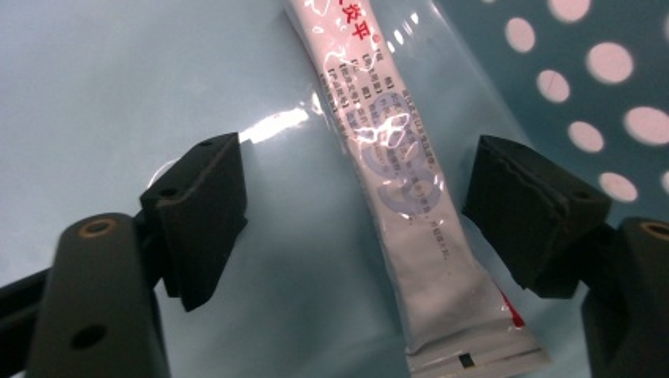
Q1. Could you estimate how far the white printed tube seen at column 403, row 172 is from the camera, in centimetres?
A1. About 8.5 centimetres.

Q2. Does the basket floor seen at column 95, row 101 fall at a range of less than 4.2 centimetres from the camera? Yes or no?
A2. no

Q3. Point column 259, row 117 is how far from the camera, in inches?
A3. It's about 4.0 inches away.

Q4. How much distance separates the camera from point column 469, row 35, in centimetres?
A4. Close to 9.6 centimetres.

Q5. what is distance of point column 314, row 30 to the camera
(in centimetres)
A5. The camera is 8.4 centimetres from point column 314, row 30.

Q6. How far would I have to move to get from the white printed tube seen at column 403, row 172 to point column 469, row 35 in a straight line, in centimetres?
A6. Around 4.6 centimetres, point to point.

